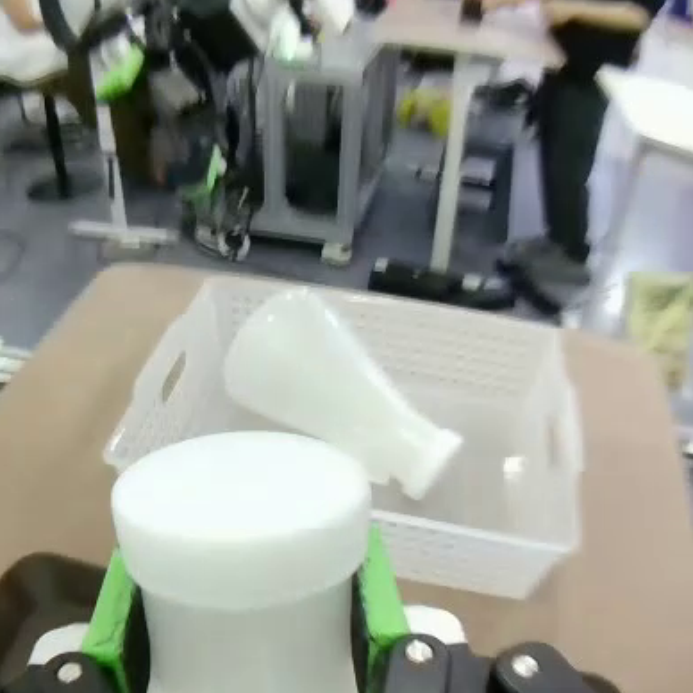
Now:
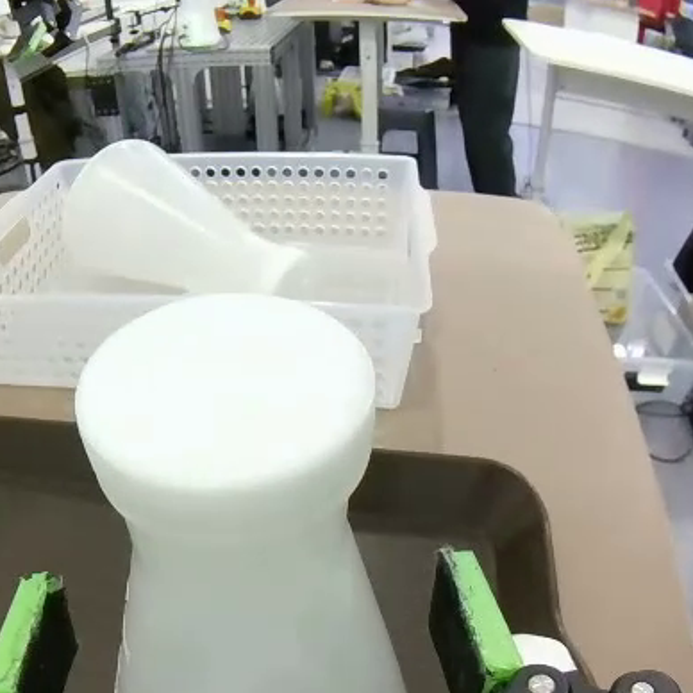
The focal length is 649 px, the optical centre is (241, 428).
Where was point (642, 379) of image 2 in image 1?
[691, 448]
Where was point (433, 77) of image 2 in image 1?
[510, 94]
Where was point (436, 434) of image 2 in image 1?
[549, 628]
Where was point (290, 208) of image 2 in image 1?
[431, 358]
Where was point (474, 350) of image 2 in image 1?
[584, 537]
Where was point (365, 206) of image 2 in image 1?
[501, 367]
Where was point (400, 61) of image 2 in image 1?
[479, 75]
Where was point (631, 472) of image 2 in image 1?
[692, 670]
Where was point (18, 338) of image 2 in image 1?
hidden
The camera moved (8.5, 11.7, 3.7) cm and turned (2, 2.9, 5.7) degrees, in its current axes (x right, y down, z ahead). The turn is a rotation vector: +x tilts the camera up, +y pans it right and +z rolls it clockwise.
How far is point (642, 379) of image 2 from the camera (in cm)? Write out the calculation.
In image 1: (691, 448)
Lens distortion: too large to triangulate
Depth by eye ≈ 149.6 cm
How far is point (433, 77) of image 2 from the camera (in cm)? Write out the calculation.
In image 1: (510, 94)
Lens distortion: too large to triangulate
Depth by eye ≈ 331.9 cm
